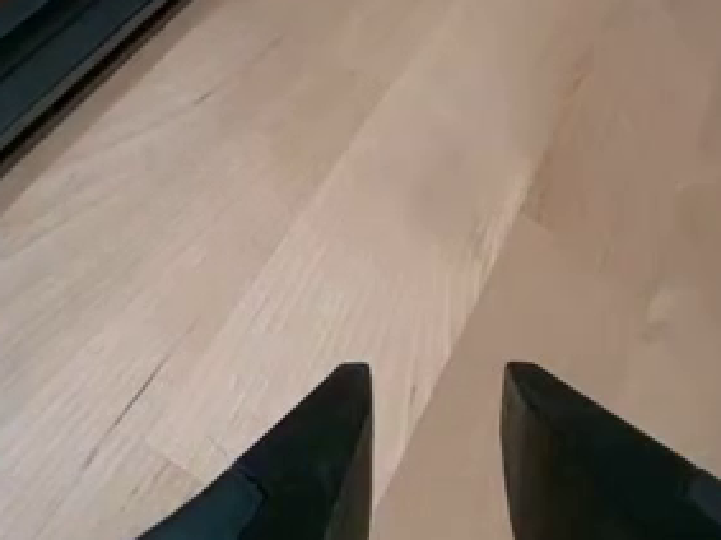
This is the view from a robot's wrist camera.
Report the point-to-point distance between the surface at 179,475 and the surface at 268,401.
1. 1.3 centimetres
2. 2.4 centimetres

2.

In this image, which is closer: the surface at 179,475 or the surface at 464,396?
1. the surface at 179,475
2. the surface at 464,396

1.

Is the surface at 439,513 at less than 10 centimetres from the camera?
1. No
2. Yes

1.

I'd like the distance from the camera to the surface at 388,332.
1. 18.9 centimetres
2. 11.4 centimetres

1.

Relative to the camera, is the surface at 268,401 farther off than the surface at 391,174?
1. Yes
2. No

2.

